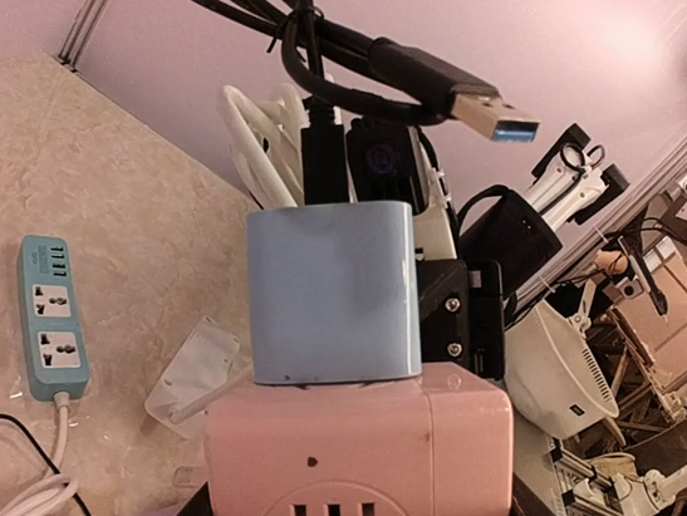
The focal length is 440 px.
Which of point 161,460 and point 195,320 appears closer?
point 161,460

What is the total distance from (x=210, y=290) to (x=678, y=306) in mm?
4502

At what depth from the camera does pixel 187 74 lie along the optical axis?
0.718 metres

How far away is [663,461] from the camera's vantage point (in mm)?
1456

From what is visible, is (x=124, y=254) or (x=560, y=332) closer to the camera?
(x=124, y=254)

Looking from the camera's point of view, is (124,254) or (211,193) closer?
(124,254)

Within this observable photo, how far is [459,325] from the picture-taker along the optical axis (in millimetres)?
212

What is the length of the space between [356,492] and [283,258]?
1.99 inches

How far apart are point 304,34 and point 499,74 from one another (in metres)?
0.666

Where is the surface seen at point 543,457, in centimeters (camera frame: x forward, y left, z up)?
(76.9, -40.1, -40.0)

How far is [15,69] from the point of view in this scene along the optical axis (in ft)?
1.735

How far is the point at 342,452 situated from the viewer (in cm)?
7.3

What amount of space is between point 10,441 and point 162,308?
228mm

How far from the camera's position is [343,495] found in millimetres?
72

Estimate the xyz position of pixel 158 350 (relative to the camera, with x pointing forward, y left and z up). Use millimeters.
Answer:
(412, 185, -91)

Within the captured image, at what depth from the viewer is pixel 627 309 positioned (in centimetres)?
371.3

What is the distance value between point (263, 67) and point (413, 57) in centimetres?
68.8

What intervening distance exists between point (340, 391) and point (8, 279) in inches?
15.94

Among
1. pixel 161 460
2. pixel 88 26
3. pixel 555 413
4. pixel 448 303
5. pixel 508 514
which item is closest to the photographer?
pixel 508 514

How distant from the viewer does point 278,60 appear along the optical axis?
2.290 ft

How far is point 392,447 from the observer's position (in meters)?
0.074

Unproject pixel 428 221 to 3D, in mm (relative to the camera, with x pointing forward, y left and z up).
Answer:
(232, -45, 19)

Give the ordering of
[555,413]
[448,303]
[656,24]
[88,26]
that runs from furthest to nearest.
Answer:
[555,413], [88,26], [656,24], [448,303]
